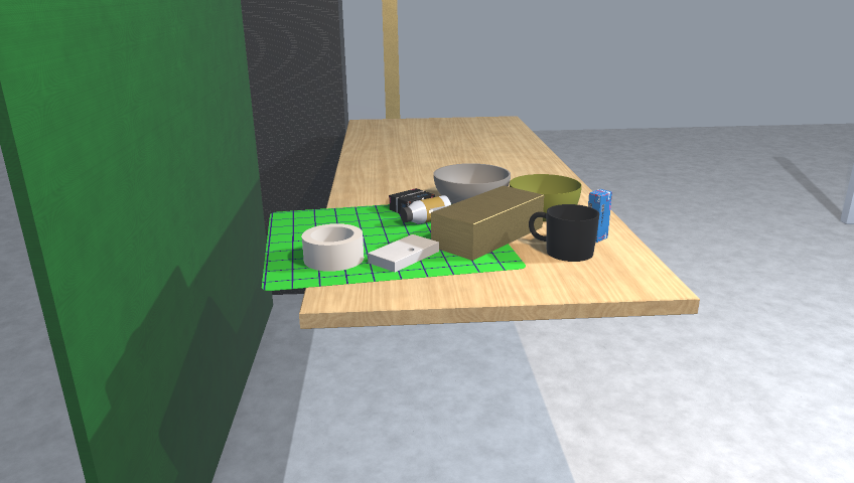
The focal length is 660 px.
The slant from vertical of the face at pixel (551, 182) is 7 degrees.
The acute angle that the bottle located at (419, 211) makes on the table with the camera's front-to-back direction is 59 degrees.
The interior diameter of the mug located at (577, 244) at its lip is 9 centimeters.
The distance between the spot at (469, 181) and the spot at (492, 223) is 36 centimeters.
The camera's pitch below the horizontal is 22 degrees.
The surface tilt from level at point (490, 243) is 90 degrees.
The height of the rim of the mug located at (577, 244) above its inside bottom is 7 centimeters.
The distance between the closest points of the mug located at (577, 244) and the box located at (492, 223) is 3 centimeters.
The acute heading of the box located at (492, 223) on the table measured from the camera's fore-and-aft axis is 43 degrees.
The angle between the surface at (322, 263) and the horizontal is 90 degrees.
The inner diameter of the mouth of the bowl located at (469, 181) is 16 centimeters.
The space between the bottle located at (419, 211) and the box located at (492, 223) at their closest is 7 centimeters.
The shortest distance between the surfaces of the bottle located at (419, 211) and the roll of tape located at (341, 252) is 15 centimeters.
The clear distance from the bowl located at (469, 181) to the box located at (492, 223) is 3 centimeters.
